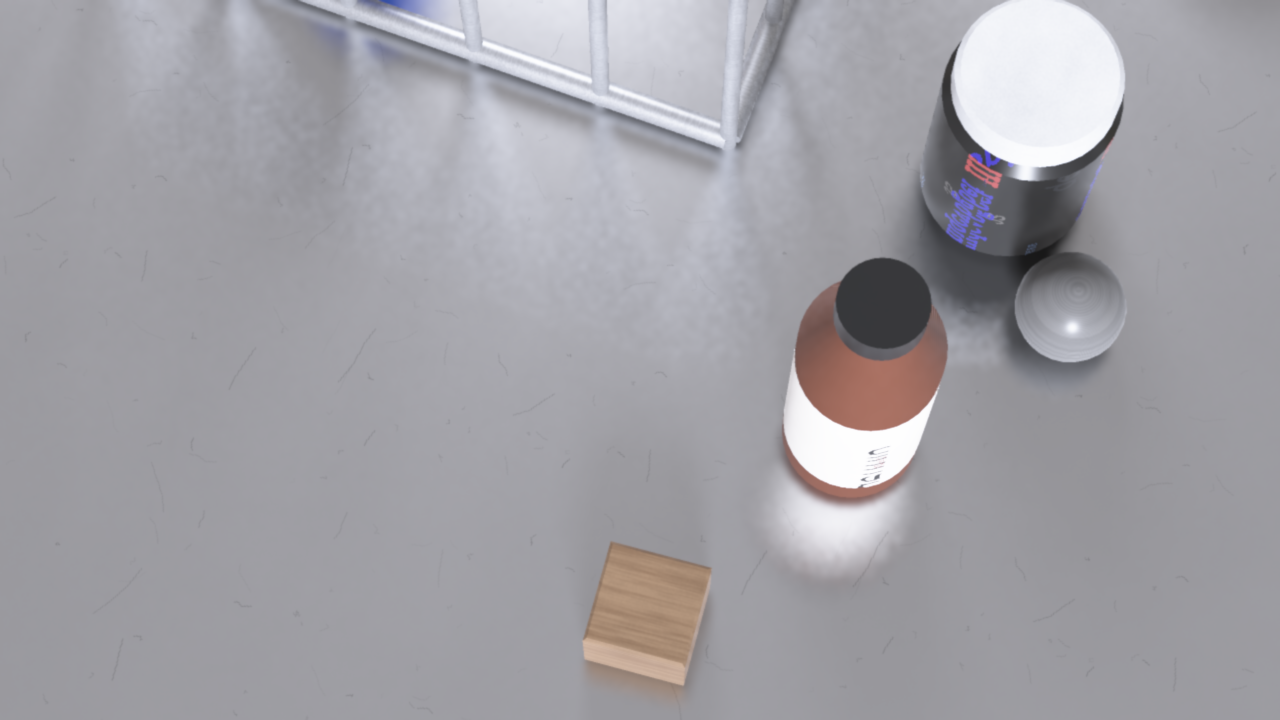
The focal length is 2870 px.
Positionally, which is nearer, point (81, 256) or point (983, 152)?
point (983, 152)

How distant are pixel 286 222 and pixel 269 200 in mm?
11

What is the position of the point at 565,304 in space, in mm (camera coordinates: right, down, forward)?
(-27, -20, 1057)

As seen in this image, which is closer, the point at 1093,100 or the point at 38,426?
the point at 1093,100

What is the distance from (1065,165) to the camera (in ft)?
3.206

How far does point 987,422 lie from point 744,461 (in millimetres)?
90

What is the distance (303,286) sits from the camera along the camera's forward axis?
41.70 inches

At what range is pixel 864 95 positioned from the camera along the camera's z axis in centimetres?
108.0

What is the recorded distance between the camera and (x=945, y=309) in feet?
3.465

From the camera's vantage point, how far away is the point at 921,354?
0.918 m

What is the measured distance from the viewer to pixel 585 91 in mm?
1070

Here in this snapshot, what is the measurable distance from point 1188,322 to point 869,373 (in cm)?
19.1

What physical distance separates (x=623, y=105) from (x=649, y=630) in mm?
206

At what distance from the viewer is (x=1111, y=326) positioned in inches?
40.22

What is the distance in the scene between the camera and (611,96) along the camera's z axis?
1.069m

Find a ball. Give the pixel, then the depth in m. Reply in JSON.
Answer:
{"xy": [1070, 306], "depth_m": 1.016}

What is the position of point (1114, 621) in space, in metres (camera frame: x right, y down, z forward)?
(0.169, 0.093, 1.023)

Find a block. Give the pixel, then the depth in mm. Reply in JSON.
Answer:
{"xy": [646, 613], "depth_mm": 987}
